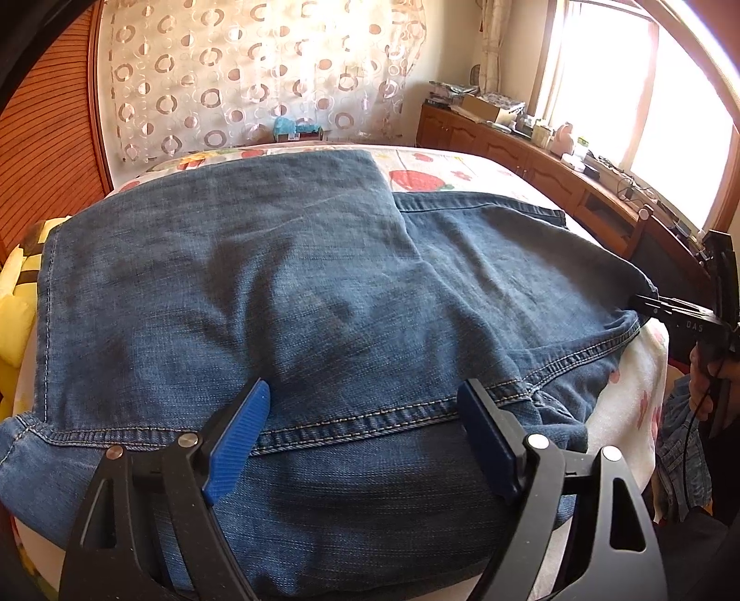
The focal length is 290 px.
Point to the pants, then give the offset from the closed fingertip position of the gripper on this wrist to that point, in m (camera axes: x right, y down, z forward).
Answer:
[296, 296], offset (-0.032, -0.042, 0.004)

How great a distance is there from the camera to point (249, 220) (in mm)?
162

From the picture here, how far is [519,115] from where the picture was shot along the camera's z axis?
1.404 m

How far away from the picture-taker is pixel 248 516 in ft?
0.258

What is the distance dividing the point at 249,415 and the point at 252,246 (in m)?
0.096

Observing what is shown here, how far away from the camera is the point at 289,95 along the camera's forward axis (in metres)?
1.517

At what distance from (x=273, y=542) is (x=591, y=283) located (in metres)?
0.323

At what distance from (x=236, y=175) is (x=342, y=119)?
2.062m

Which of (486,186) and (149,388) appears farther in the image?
(486,186)

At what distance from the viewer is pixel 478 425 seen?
8.6cm

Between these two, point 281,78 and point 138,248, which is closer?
point 138,248

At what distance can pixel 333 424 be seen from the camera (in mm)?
107

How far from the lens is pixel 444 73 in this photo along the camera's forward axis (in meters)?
1.639

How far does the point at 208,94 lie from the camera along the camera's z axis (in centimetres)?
126.2

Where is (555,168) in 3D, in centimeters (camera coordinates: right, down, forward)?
(98.1, -73.3, 108.7)

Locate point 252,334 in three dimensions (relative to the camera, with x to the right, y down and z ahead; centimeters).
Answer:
(-5.1, 1.0, 12.3)

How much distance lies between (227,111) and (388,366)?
2114 mm

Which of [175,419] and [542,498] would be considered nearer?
[542,498]
